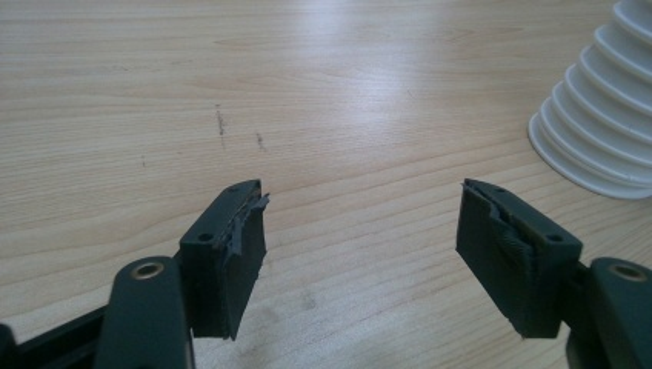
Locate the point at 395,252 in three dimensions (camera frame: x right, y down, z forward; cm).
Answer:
(3.4, 3.3, 16.3)

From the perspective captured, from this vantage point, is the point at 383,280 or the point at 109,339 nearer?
the point at 109,339

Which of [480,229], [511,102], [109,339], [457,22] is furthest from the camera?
[457,22]

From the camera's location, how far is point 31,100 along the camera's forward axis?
0.639 feet

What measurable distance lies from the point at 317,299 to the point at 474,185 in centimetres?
8.2

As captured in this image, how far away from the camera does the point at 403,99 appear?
248 millimetres

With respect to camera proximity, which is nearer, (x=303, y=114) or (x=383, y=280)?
(x=383, y=280)

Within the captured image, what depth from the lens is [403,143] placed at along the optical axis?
21.6 cm

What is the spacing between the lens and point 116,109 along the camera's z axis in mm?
200

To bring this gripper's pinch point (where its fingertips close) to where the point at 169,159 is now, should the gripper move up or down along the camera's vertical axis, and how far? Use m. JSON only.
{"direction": "up", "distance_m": 0.021}

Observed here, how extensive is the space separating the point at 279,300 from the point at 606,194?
21.0cm

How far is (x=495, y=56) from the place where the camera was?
0.315 m

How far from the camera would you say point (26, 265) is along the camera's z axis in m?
0.135

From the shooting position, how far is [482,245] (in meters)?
0.090

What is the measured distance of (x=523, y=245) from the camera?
73 mm

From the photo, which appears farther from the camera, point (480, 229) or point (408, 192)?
point (408, 192)

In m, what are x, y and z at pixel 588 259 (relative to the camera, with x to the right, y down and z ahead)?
(0.138, 0.039, 0.175)

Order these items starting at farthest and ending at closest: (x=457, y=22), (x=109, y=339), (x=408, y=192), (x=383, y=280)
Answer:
(x=457, y=22), (x=408, y=192), (x=383, y=280), (x=109, y=339)

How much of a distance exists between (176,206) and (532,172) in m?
0.214

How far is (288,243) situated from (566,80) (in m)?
0.199

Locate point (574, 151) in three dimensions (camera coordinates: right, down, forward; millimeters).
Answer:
(153, -21, 204)

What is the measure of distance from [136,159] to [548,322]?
18.9 cm

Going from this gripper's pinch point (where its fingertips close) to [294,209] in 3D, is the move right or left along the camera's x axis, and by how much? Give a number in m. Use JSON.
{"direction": "left", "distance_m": 0.026}

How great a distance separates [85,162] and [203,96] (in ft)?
0.263

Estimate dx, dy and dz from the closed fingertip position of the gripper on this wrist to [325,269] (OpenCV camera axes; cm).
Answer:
(-1.0, 3.1, 3.8)

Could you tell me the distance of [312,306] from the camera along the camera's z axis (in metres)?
0.140

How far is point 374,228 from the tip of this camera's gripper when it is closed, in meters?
0.060
